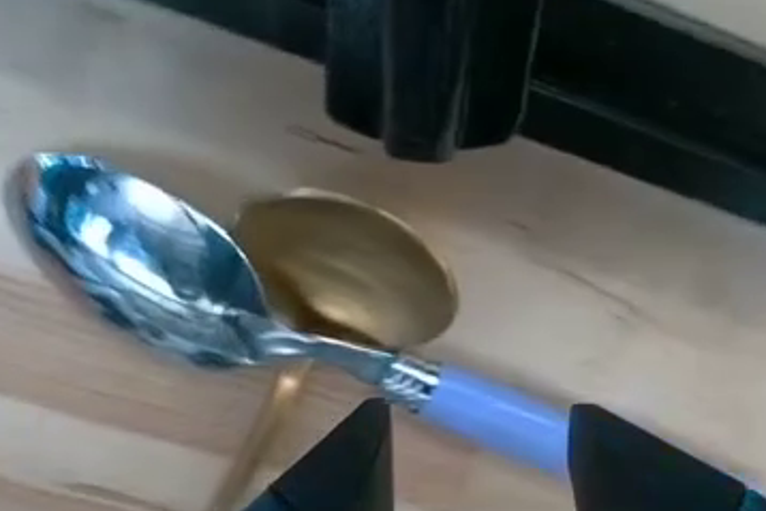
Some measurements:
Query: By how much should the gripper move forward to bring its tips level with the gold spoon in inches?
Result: 0.9 inches
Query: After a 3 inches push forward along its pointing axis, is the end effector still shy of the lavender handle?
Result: No
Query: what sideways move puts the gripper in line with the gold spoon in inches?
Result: Left 0.9 inches
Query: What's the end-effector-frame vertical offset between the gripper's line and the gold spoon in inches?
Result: Up 0.6 inches
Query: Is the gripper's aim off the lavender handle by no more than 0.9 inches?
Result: Yes
